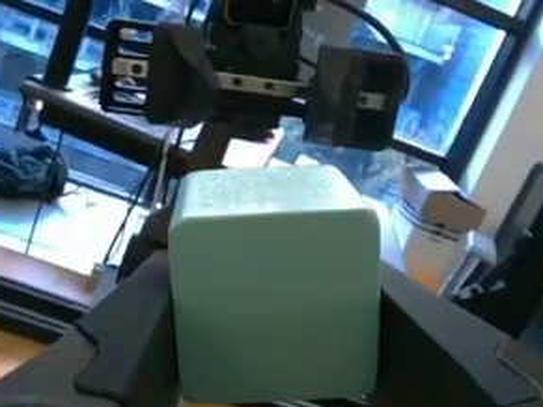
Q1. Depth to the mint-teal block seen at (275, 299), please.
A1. Around 8.7 centimetres.

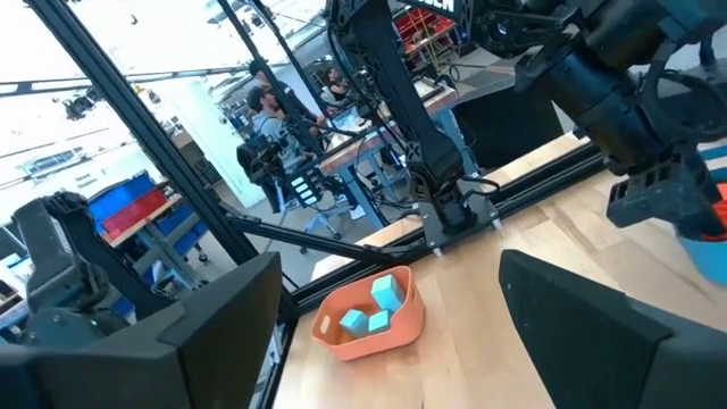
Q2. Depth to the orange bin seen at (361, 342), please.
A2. Around 48.0 centimetres.

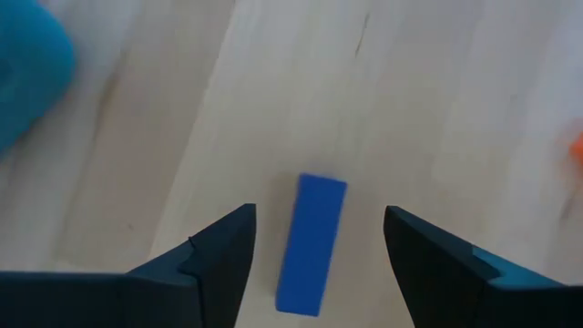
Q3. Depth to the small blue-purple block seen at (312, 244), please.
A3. Around 16.5 centimetres.

